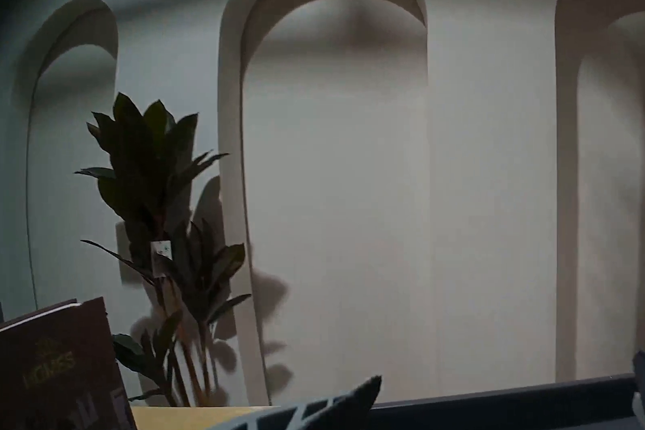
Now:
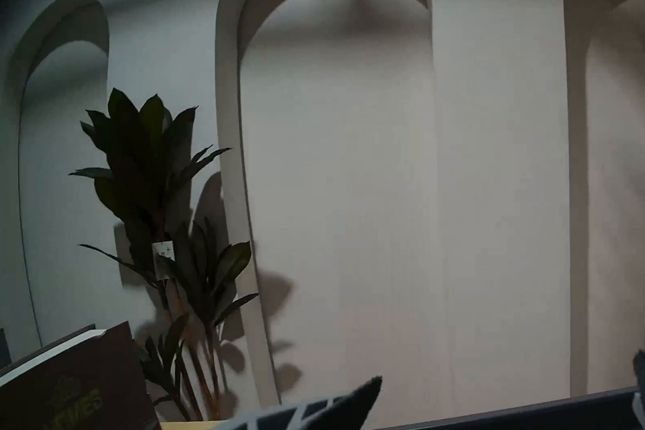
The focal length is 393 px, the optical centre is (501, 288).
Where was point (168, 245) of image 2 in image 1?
[166, 244]
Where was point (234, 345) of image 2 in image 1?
[226, 344]
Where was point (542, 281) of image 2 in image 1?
[529, 290]
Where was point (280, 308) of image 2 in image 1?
[273, 310]
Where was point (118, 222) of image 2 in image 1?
[119, 221]
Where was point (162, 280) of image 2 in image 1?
[159, 277]
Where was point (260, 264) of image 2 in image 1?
[255, 266]
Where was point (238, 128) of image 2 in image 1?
[239, 134]
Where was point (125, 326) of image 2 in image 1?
[101, 300]
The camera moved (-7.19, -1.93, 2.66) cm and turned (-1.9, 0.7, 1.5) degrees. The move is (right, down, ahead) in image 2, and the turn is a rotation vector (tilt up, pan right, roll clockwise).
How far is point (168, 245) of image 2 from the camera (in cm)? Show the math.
Match in image 1: (166, 244)
Lens distortion: too large to triangulate
Depth ≈ 118.2 cm
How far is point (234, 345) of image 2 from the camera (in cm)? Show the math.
Match in image 1: (226, 344)
Lens distortion: too large to triangulate
Depth ≈ 142.5 cm
